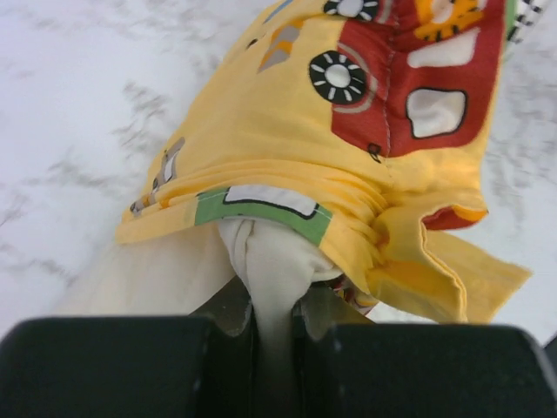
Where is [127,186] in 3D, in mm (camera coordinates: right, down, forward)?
(-157, -24, 343)

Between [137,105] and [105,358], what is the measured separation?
1.179 ft

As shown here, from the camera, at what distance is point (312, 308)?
0.08m

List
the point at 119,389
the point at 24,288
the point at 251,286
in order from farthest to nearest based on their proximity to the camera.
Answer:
the point at 24,288
the point at 251,286
the point at 119,389

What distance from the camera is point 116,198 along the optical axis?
34.2 centimetres

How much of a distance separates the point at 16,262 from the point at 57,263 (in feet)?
0.14

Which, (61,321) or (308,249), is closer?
(61,321)

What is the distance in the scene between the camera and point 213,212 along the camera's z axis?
10.6 cm

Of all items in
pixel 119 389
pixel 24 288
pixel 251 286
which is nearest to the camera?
pixel 119 389

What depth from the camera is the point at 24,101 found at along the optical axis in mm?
345

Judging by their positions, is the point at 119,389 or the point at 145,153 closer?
the point at 119,389

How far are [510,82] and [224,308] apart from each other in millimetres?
397

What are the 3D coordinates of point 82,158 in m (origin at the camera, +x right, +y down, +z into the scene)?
(-0.204, -0.053, 0.343)

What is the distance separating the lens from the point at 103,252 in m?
0.34

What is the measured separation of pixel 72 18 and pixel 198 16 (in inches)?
5.12

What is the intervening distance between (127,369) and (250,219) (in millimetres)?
70

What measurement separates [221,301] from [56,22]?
40.2 cm

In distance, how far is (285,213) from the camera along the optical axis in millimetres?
99

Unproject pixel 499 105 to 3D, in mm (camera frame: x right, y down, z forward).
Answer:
(223, -108, 349)

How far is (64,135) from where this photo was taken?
1.129 ft

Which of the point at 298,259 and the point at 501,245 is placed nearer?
the point at 298,259

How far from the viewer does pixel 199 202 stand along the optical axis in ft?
0.36

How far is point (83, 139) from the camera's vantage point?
0.34 m
